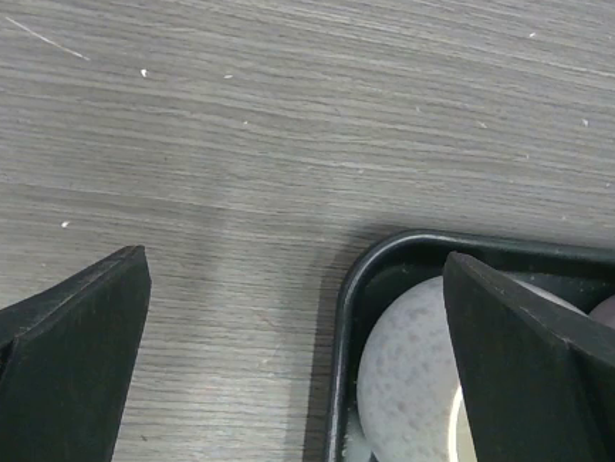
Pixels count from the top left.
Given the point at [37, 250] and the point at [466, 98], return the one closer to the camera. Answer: the point at [37, 250]
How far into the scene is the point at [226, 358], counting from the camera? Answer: 24.7 centimeters
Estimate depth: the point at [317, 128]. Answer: 25.5 centimeters
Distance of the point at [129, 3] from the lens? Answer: 23.5 centimeters
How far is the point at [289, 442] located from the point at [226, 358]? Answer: 4.8 centimeters
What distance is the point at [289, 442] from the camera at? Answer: 25.4 centimeters
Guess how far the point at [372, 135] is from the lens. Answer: 26.2 centimeters
